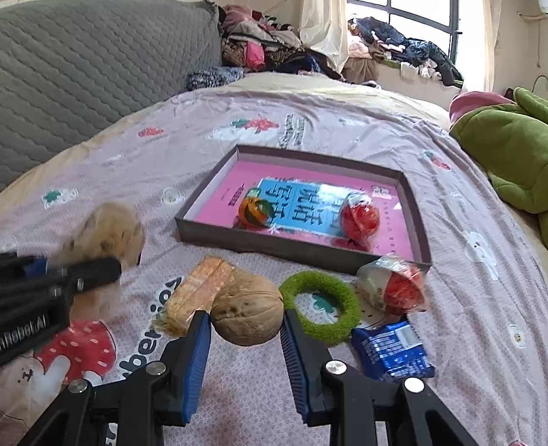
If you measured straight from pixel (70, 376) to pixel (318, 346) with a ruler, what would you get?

8.6 inches

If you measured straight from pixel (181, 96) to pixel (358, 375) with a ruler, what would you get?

41.8 inches

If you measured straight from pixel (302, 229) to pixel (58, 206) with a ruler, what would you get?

15.9 inches

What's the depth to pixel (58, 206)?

13.5 inches

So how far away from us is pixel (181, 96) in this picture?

35.5 inches

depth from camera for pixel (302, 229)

13.0 inches

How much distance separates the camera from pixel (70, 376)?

5.8 inches

